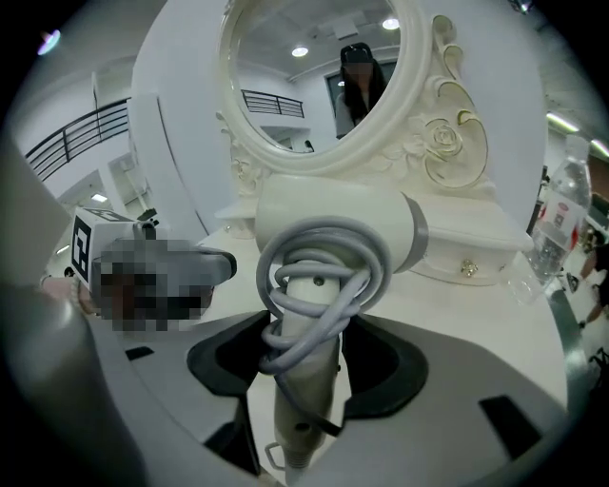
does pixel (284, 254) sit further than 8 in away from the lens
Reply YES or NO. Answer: NO
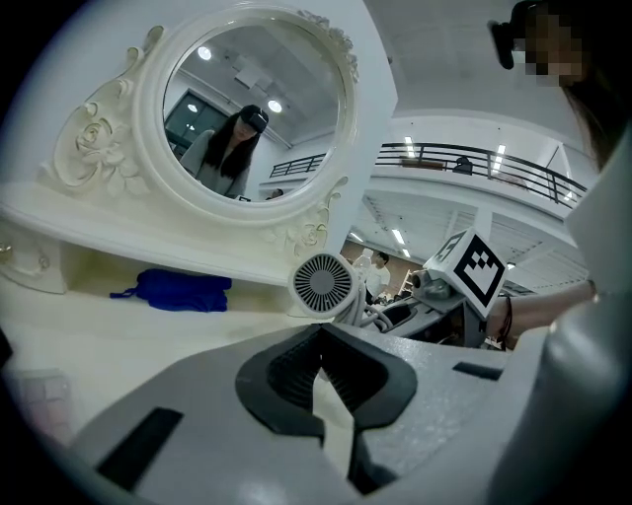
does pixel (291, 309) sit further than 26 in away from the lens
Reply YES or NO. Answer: NO
